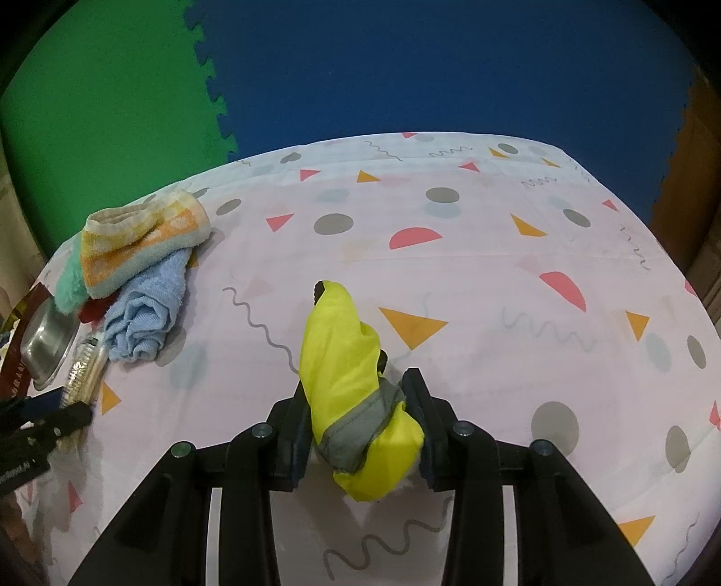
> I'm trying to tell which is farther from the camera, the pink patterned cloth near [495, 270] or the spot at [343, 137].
Probably the spot at [343, 137].
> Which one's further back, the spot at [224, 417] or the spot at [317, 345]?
Farther: the spot at [224, 417]
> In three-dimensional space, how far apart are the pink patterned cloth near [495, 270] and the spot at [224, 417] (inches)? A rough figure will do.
Estimated: 7 inches.
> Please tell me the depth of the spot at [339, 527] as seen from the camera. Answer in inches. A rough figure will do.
3 inches.
